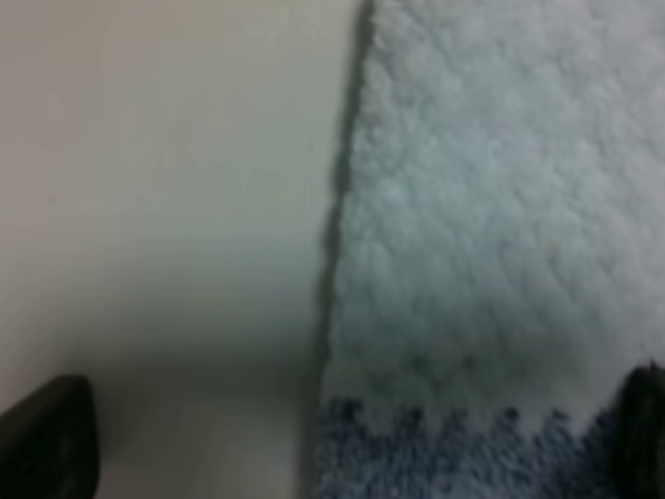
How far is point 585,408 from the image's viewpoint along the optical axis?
108 millimetres

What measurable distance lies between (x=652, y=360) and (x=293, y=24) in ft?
0.25

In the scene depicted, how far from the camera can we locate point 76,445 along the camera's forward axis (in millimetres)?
105

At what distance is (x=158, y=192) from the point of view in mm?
107

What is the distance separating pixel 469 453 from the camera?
0.11 m

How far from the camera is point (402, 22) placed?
10.0 cm

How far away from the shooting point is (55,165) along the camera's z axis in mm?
105

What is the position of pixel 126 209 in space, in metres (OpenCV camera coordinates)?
(-0.032, -0.006, 0.108)

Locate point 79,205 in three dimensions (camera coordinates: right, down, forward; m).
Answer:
(-0.040, -0.007, 0.107)

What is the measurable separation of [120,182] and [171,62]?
0.02m

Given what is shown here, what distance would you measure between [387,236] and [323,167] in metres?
0.01

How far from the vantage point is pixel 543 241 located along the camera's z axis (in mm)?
104

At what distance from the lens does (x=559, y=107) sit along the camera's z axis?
10.2cm

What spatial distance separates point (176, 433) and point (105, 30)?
6.7cm

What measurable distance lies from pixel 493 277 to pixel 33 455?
0.07 metres

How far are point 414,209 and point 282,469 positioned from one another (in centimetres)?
5.5

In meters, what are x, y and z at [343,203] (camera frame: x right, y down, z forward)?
(0.002, -0.007, 0.108)

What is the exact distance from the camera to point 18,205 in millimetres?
107
